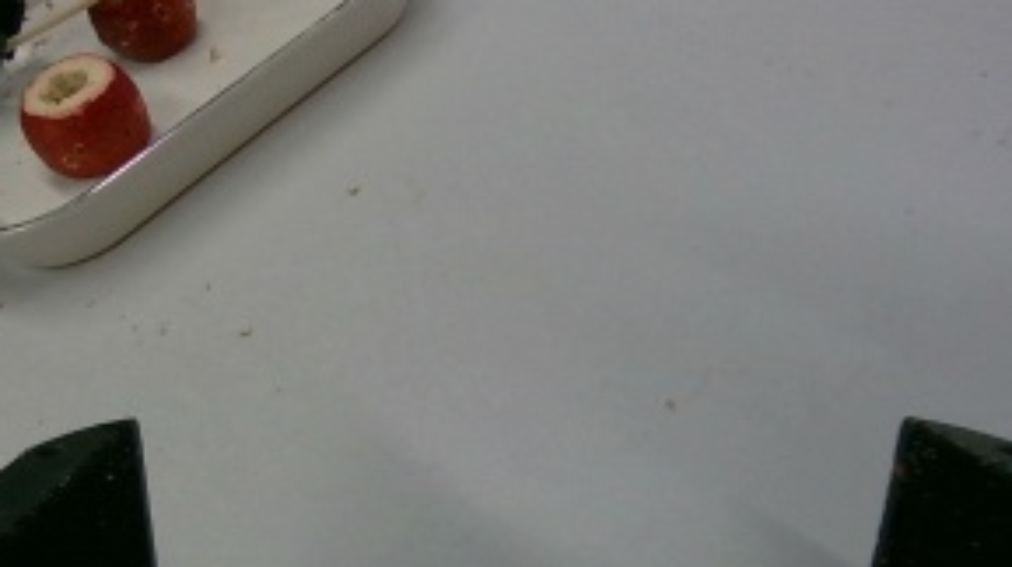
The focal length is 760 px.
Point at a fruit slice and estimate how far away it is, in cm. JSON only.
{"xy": [82, 110], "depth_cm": 18.3}
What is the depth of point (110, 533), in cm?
8.0
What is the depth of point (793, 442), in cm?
12.1
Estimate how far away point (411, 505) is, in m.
0.13
